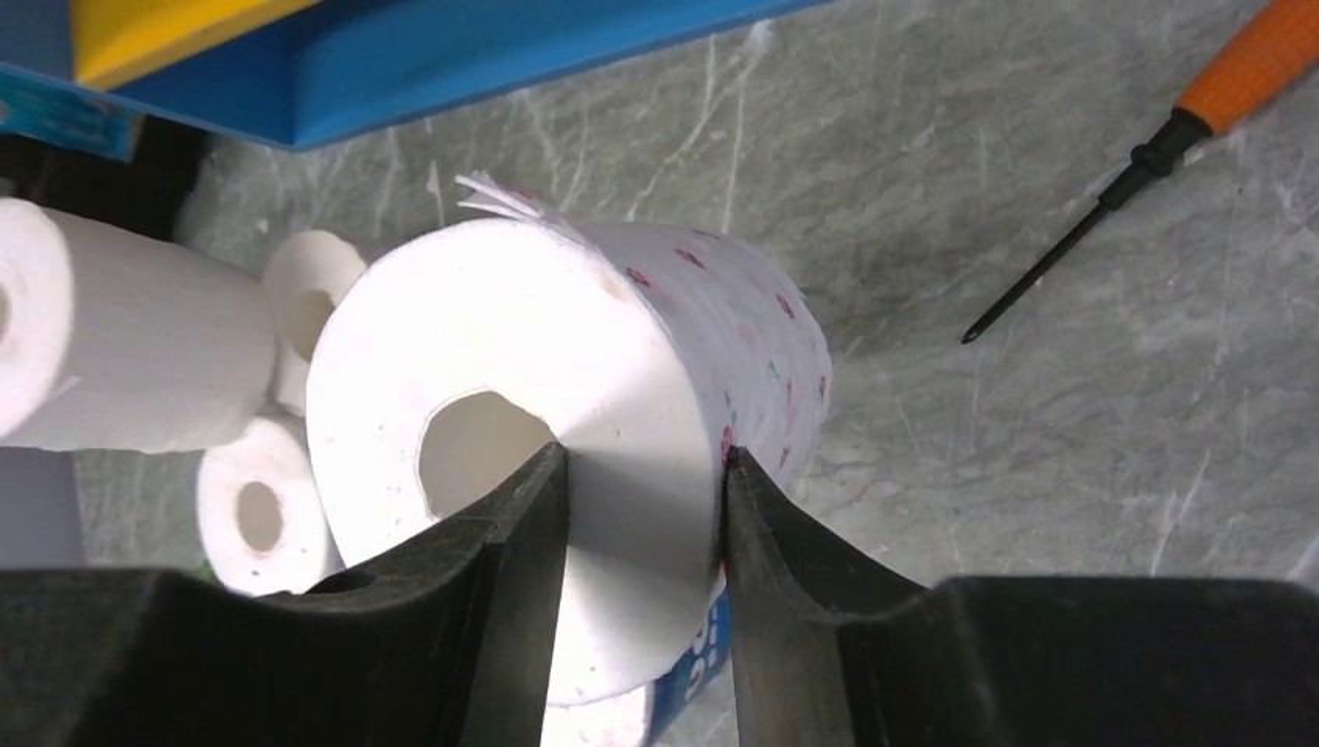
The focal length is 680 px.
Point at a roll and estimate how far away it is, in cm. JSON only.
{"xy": [134, 319], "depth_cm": 29.7}
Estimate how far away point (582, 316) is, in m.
0.131
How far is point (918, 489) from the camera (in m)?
0.330
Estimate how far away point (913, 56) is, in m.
0.324
